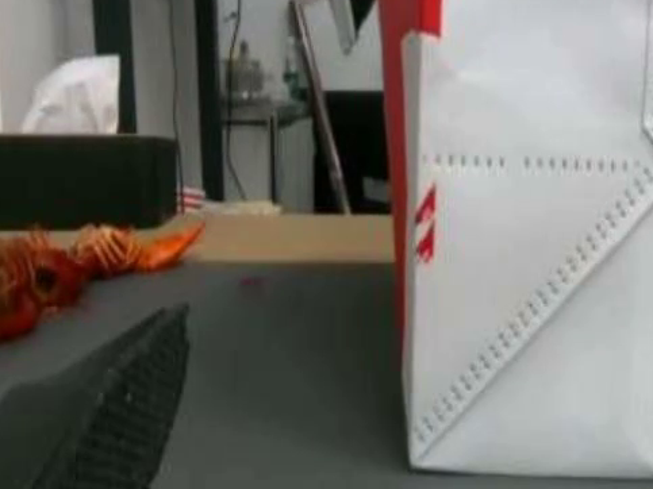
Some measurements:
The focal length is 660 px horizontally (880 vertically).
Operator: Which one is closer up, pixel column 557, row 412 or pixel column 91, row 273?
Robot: The nearer one is pixel column 557, row 412.
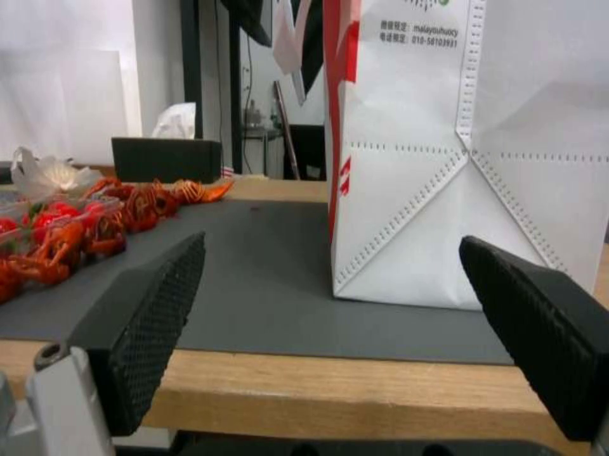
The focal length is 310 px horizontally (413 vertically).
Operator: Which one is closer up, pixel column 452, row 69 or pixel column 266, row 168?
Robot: The nearer one is pixel column 452, row 69.
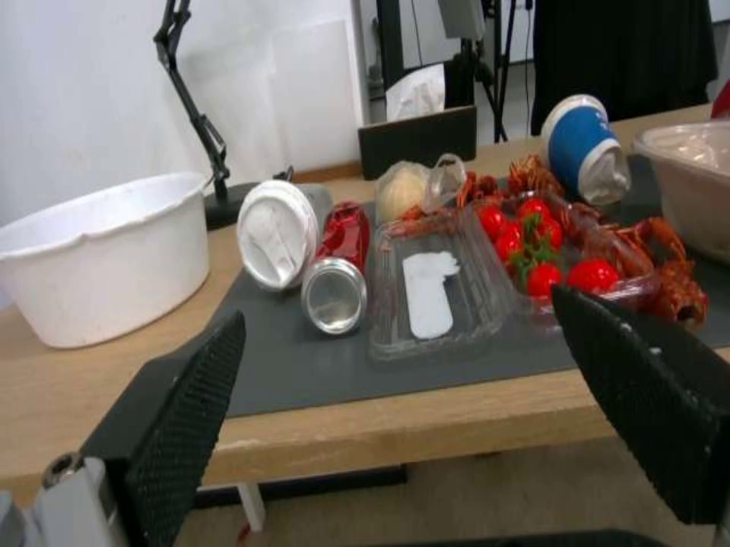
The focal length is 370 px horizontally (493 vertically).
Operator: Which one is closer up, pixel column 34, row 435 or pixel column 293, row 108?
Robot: The nearer one is pixel column 34, row 435.
